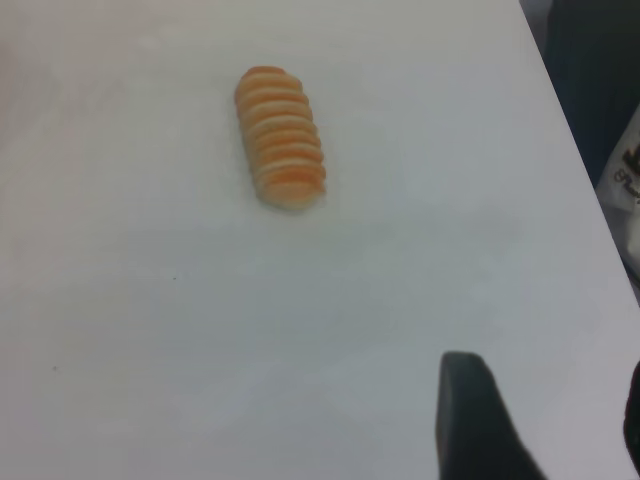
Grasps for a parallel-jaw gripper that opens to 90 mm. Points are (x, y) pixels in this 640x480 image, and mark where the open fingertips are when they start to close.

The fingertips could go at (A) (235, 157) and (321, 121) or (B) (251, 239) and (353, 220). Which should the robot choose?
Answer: A

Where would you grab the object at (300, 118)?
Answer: [[232, 150], [327, 136]]

